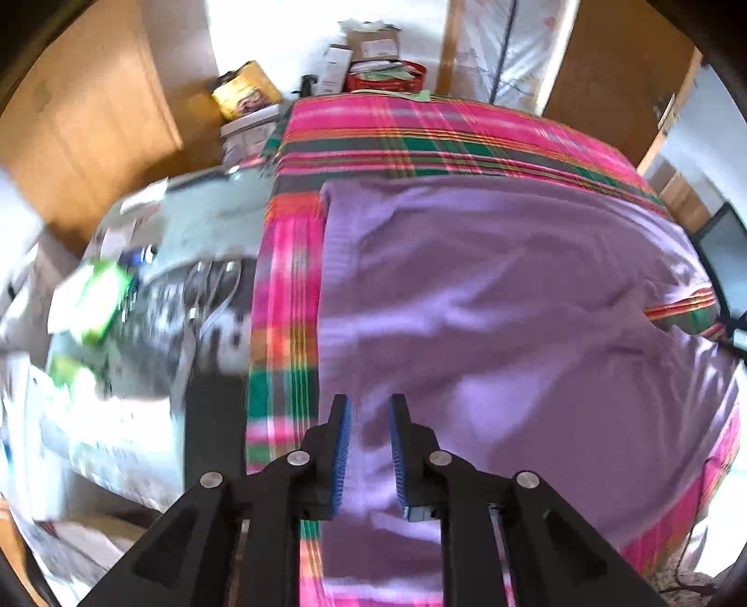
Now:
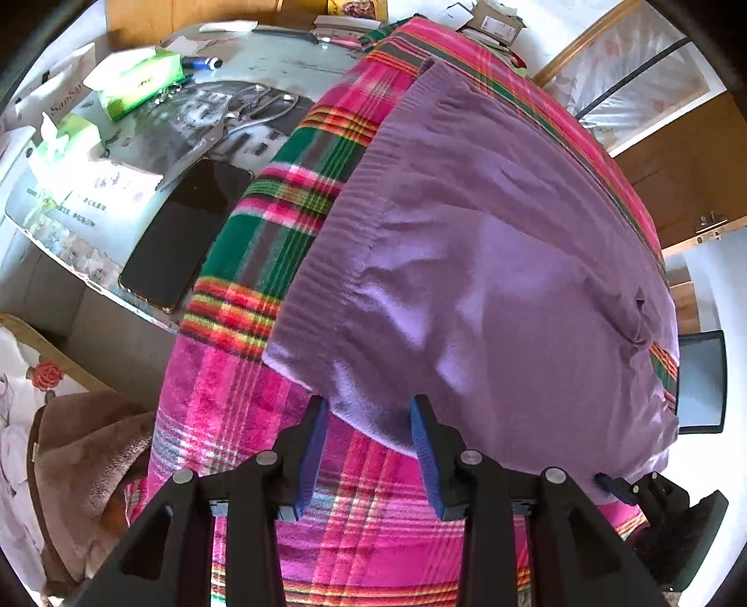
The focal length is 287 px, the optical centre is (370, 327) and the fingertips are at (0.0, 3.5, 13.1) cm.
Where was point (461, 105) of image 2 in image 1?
[384, 224]
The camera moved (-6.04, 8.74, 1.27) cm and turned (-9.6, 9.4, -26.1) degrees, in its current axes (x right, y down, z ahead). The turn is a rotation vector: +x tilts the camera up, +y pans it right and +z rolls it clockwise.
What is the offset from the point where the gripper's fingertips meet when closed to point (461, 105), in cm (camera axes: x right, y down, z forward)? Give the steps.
Match in image 1: (384, 224)
Lens distortion: too large to triangulate
Depth by eye: about 18.4 cm
Right of the camera: about 7.9 cm
Down from the camera: about -19.2 cm
Offset = (right, down, depth) - fingertips = (7.9, -19.2, 18.4) - (0.0, 3.5, 13.1) = (7.9, -22.7, 5.3) cm
Between the fingers? no
